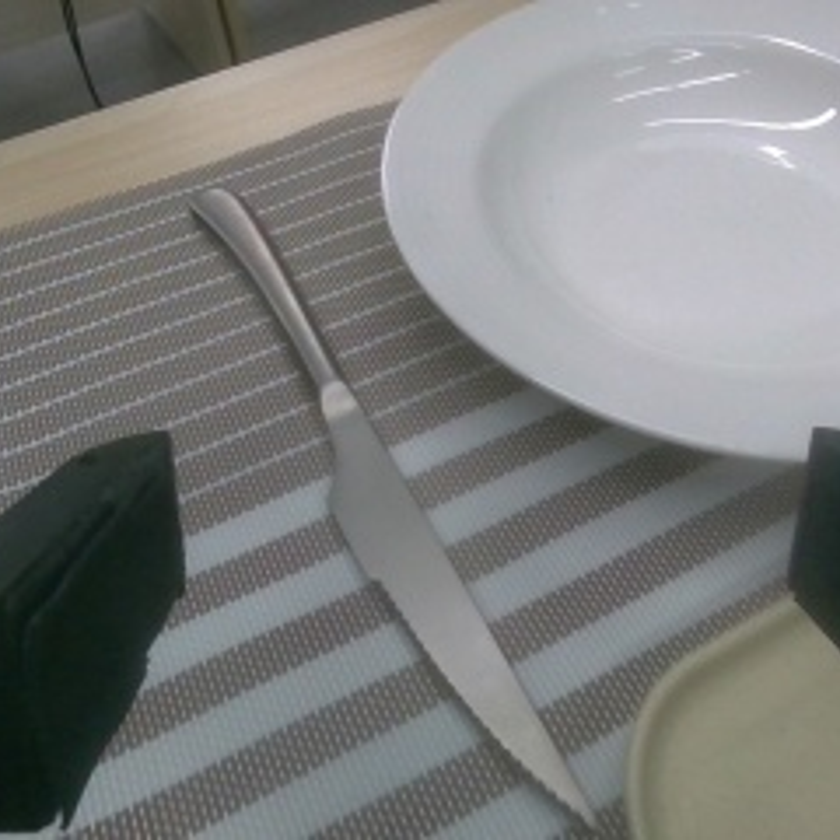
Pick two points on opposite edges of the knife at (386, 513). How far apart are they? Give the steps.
Actual span ≈ 2.0 cm
Opposite edges: (344, 538), (411, 500)
Span in the image = √((411 − 344)² + (538 − 500)²) = 77 px
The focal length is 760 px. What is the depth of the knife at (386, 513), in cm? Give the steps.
Depth = focal length × actual span ÷ span in the image = 760 × 2.0 ÷ 77 = 19.7 cm
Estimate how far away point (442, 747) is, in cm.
16.7
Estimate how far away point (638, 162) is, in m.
0.264
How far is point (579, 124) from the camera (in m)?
0.266
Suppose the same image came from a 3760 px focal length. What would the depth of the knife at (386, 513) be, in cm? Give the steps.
Depth = focal length × actual span ÷ span in the image = 3760 × 2.0 ÷ 77 = 97.7 cm
